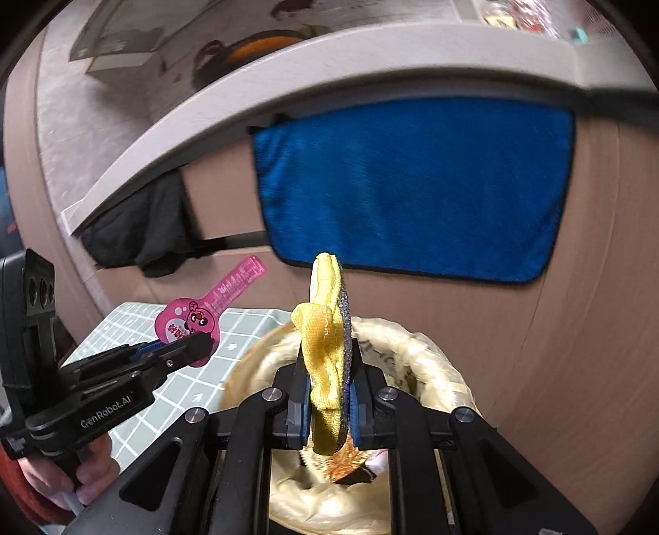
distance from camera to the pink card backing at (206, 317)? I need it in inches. 6.5 in
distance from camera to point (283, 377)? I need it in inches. 3.6 in
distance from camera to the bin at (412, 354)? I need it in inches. 9.8 in
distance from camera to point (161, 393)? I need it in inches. 11.1 in
